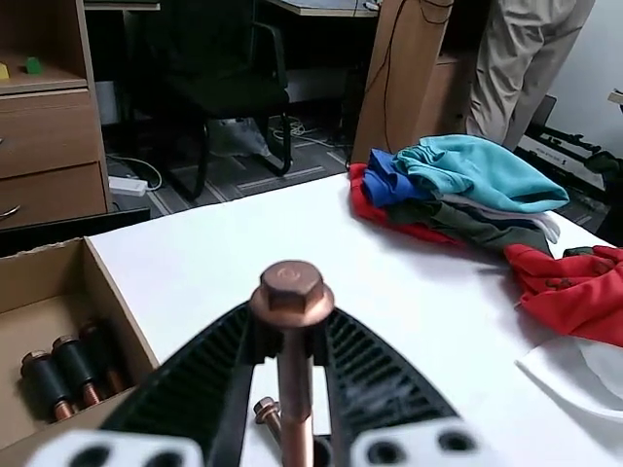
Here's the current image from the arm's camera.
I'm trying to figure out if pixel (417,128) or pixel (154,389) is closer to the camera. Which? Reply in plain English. In the depth comparison of pixel (417,128) and pixel (154,389), the closer one is pixel (154,389).
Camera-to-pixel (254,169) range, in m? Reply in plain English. Pixel (254,169) sits 1.73 meters from the camera.
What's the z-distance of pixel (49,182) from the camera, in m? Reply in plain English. The camera's distance to pixel (49,182) comes out to 0.97 meters.
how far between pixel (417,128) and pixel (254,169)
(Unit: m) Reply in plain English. Measured in 3D, the distance from pixel (417,128) to pixel (254,169) is 0.63 meters.
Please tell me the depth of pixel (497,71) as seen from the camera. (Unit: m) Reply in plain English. The image puts pixel (497,71) at a depth of 1.51 meters.
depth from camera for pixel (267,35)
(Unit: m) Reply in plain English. In this image, the depth of pixel (267,35) is roughly 1.55 meters.
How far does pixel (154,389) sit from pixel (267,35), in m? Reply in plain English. The direct distance between pixel (267,35) and pixel (154,389) works out to 1.63 meters.
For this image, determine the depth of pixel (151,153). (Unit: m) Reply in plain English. In this image, the depth of pixel (151,153) is roughly 1.68 meters.
